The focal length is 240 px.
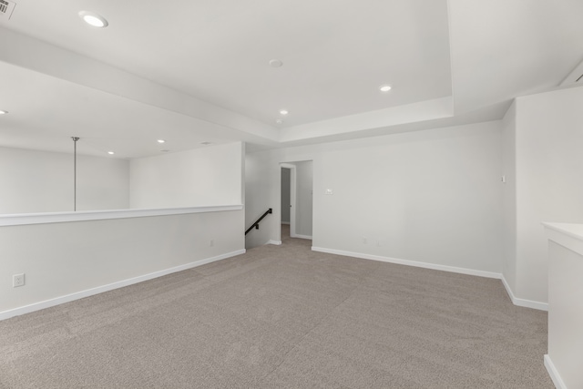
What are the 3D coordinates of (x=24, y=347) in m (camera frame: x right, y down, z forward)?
(-2.22, 1.27, 2.02)

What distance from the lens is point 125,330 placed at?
2289mm

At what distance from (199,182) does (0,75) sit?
3.89 m

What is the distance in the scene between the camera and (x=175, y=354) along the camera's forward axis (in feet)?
6.37

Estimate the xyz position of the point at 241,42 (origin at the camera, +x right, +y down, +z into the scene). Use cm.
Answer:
(-46, -141, 226)

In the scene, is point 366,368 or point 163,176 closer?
point 366,368

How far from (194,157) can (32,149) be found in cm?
400

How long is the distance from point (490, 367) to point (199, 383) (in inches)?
83.5

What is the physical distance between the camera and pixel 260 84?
312 centimetres

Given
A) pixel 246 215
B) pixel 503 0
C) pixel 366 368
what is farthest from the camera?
pixel 246 215

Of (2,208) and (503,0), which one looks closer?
(503,0)

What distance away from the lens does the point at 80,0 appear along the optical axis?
1.79 m

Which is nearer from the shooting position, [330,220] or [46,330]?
[46,330]

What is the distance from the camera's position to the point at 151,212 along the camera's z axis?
374 centimetres

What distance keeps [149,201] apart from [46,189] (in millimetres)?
2356

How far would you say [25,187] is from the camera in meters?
5.98

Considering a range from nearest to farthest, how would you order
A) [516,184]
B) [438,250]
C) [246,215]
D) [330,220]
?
[516,184]
[438,250]
[330,220]
[246,215]

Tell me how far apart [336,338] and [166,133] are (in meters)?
4.32

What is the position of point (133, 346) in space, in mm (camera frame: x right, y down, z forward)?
(-1325, 1276, 2043)

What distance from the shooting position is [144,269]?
11.9ft

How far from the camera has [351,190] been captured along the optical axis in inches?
200

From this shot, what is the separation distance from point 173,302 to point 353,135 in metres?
3.93

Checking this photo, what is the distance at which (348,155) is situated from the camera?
5105mm
